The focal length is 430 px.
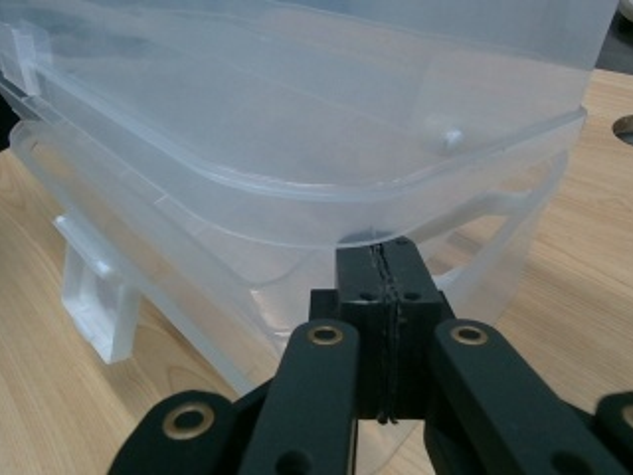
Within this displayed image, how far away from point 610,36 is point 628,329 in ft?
6.003

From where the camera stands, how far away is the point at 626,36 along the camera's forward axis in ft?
5.095

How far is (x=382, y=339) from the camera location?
8.1 cm

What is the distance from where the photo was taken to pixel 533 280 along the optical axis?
0.266m

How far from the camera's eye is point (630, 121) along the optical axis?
353 mm

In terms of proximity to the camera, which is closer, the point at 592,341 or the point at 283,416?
the point at 283,416

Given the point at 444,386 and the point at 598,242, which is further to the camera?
the point at 598,242

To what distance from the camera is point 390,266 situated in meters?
0.092

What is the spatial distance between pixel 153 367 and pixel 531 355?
227mm

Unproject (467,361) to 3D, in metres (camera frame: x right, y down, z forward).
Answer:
(0.023, 0.019, 0.064)

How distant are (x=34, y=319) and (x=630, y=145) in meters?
0.478

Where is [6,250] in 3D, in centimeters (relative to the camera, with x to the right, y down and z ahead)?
(-27.0, 1.1, 38.6)

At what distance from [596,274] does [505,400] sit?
0.834ft

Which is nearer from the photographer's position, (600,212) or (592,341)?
(592,341)

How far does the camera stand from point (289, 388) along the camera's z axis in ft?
0.193

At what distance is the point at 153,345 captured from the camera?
0.940 feet

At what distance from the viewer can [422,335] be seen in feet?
0.261
